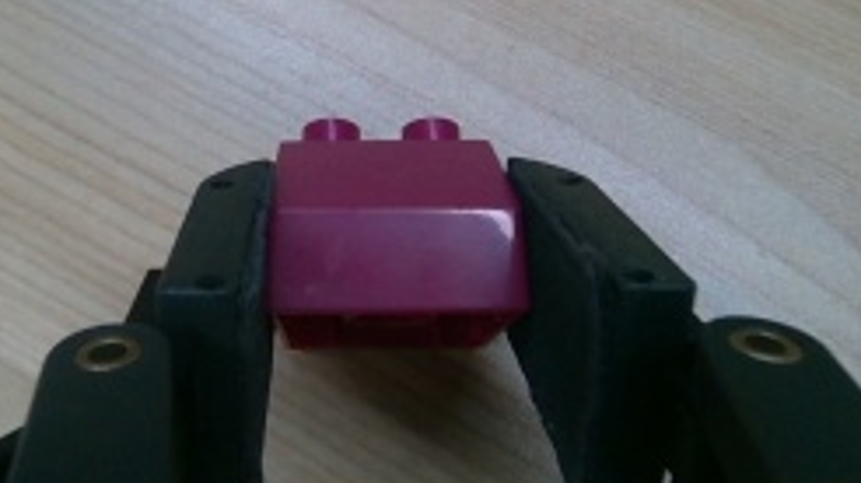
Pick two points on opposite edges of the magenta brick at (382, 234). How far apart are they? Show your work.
Real size ≈ 2.8 cm
Endpoints: (271, 234), (523, 234)
Size in pixels = 523 − 271 = 252 px
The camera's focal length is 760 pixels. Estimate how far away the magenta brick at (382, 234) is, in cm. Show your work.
Depth = focal length × real size / size in pixels = 760 × 2.8 / 252 = 8.4 cm
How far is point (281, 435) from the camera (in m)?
0.12
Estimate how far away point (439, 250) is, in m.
0.08
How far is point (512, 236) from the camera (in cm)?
8.4
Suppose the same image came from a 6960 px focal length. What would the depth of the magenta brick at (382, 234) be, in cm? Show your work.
Depth = focal length × real size / size in pixels = 6960 × 2.8 / 252 = 77.3 cm
